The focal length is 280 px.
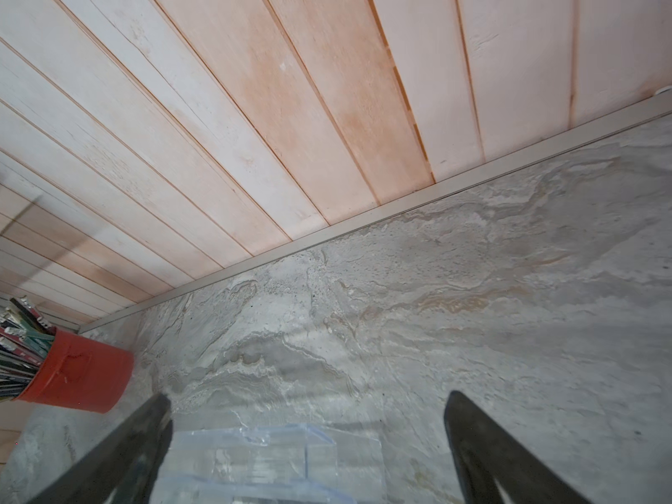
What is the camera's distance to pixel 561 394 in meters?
0.186

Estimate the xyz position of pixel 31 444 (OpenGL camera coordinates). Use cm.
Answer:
(-58.9, -34.9, -49.1)

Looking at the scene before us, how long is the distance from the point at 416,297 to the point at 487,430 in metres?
0.183

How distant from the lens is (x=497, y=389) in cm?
20.2

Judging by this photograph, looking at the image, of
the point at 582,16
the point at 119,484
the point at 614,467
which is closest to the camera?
the point at 119,484

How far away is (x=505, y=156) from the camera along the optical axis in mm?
293

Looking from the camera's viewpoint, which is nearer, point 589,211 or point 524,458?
point 524,458

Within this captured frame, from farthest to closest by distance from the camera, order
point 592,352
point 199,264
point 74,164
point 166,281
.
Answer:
point 166,281
point 199,264
point 74,164
point 592,352

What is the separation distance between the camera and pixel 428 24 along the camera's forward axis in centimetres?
21.8

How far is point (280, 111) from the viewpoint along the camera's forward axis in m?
0.275

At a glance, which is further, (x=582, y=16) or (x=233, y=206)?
(x=233, y=206)

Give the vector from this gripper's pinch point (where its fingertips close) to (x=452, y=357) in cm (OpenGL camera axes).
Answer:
(9.5, -2.5, -12.8)

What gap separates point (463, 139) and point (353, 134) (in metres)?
0.108

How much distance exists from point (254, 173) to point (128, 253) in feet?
0.939

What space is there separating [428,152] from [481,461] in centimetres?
27.1

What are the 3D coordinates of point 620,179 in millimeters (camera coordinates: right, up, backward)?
(207, 50, -228)

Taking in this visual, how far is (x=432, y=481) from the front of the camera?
0.193m

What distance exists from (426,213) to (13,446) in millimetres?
907

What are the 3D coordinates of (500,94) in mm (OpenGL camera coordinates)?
(140, 127, -255)

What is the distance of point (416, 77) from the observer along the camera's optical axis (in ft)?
0.810

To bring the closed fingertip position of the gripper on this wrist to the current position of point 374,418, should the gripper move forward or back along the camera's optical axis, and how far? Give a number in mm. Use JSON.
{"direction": "forward", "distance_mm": 132}

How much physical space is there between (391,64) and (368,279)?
0.597ft

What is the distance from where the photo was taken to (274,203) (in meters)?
0.368

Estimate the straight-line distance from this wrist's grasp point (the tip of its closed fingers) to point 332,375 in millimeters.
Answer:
177

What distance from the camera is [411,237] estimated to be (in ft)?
0.964

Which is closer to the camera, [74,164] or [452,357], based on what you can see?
[452,357]

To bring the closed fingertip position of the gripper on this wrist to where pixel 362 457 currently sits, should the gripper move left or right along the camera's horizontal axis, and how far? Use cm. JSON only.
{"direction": "right", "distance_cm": 2.8}
